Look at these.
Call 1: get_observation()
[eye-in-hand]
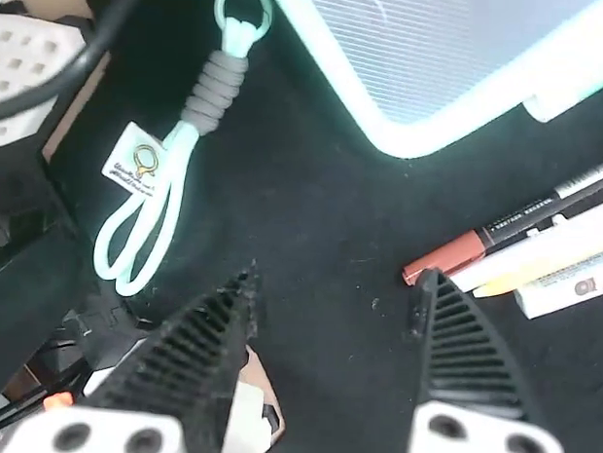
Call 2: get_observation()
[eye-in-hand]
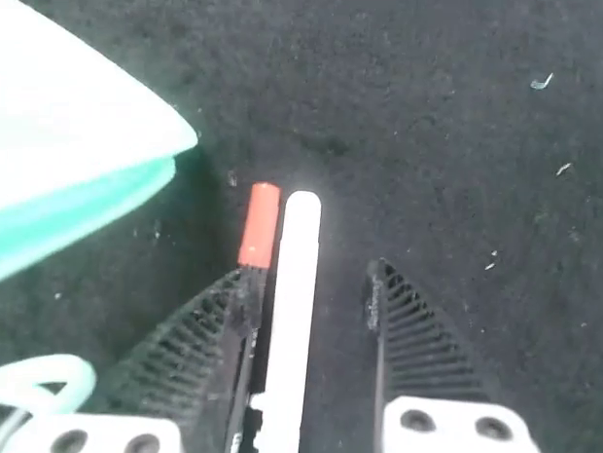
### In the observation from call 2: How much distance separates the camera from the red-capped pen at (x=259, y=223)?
Measured from the camera, the red-capped pen at (x=259, y=223) is 136 mm away.

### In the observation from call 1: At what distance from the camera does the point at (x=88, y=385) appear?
The depth of the point at (x=88, y=385) is 254 mm.

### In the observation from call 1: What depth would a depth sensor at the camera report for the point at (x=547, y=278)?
The point at (x=547, y=278) appears at a camera distance of 222 mm.

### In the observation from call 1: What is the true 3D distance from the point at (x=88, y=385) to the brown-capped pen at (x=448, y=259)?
A string stretched from the point at (x=88, y=385) to the brown-capped pen at (x=448, y=259) would measure 212 mm.

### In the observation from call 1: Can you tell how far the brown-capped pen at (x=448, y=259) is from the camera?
The picture puts the brown-capped pen at (x=448, y=259) at a depth of 220 mm.

